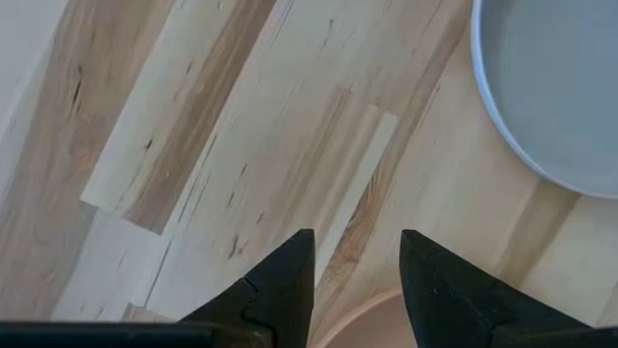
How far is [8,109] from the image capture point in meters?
0.197

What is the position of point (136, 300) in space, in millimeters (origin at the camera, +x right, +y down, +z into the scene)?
(-92, 68, 210)

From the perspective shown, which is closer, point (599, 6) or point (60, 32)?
point (60, 32)

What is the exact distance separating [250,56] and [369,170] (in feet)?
0.291

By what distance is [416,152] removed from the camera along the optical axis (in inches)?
8.57

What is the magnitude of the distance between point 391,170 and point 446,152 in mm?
34

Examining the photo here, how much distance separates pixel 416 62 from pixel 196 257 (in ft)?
0.529

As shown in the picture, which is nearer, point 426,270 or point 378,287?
point 426,270

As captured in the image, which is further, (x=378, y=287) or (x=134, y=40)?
(x=378, y=287)

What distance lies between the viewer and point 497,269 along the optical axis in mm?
227

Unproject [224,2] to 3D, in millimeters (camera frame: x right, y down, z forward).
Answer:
(-43, -88, 203)

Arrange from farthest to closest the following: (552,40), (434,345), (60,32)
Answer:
1. (552,40)
2. (60,32)
3. (434,345)

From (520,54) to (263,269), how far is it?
0.693ft

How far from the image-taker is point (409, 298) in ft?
0.310

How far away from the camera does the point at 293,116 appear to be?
21.0 cm

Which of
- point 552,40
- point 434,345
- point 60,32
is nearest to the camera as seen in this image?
point 434,345

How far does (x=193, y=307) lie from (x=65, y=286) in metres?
0.066

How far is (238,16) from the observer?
0.669ft

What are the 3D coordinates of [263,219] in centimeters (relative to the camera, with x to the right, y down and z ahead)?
(-2.4, 2.5, 21.2)

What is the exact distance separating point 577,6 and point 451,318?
235mm

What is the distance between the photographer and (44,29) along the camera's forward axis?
19.6 cm

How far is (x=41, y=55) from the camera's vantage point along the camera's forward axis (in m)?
0.196

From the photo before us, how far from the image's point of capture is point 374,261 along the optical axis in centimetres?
22.0
